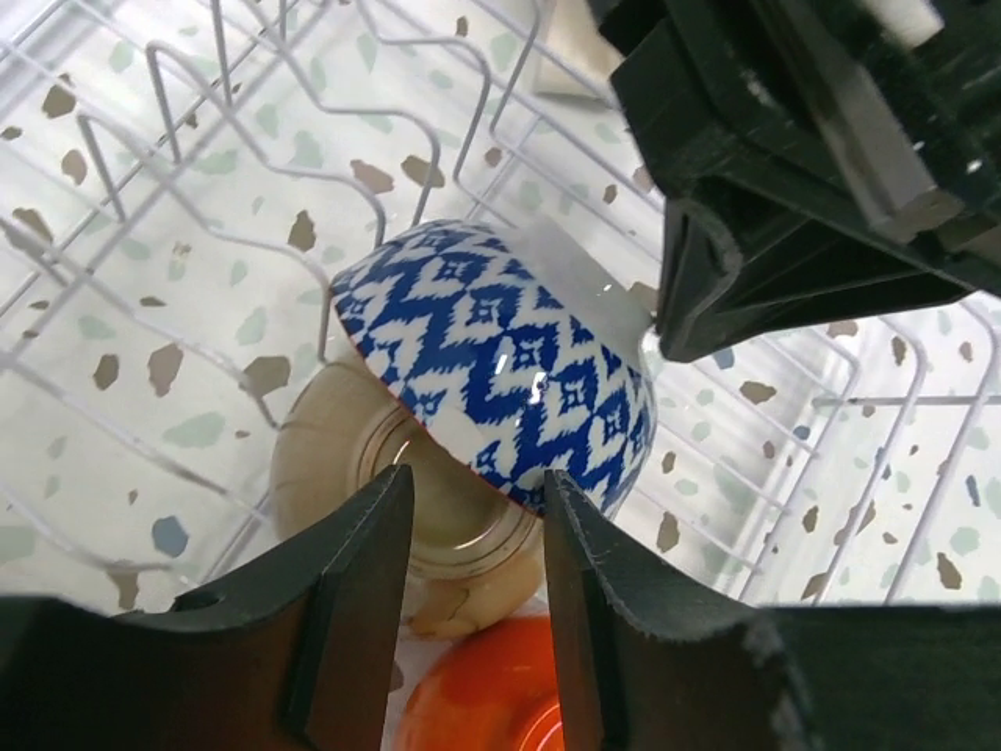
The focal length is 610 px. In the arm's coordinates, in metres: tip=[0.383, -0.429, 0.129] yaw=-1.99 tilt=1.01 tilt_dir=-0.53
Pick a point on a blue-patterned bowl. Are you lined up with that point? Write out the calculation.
Blue-patterned bowl: pixel (501, 360)
Spot straight below the gripper: (476, 481)
Error right in the picture ≈ 0.004 m
Error up in the picture ≈ 0.029 m
Picture right, in the arm's axes = (cos(yaw), sin(yaw)) = (cos(-1.99), sin(-1.99)) = (-0.407, -0.913)
Picture up, in the arm's axes = (-sin(yaw), cos(yaw)) = (0.913, -0.407)
Move = error right × picture right + error up × picture up = 0.004 × (-0.407, -0.913) + 0.029 × (0.913, -0.407) = (0.025, -0.015) m
Target = tip + move = (0.383, -0.429) + (0.025, -0.015) = (0.408, -0.444) m
Length of the move = √(0.025² + (-0.015)²) = 0.029 m
Lined up (within 0.02 m)? 0.029 ≥ 0.02, so no
